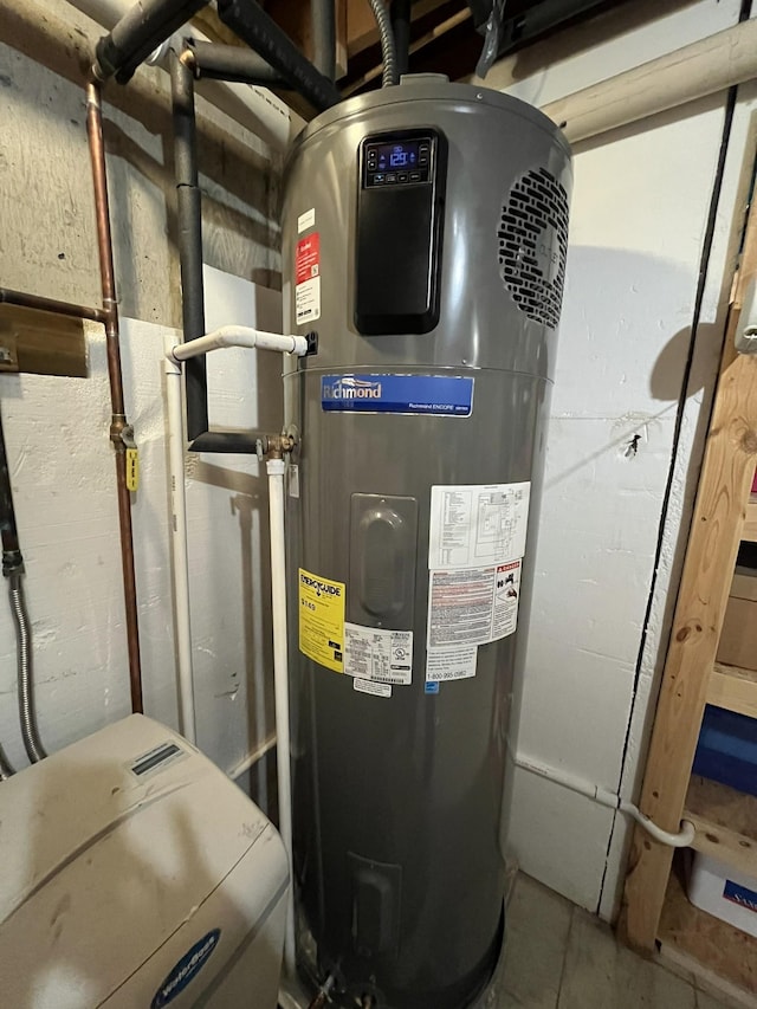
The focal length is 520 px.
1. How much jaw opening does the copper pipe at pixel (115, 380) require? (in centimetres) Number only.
2.0
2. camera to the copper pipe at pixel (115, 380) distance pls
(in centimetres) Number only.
98.1
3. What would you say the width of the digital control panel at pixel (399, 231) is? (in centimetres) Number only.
13.1
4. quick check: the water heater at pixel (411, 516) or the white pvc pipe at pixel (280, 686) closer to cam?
water heater
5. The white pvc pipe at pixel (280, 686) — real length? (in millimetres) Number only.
995
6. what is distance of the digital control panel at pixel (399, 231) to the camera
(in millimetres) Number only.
793
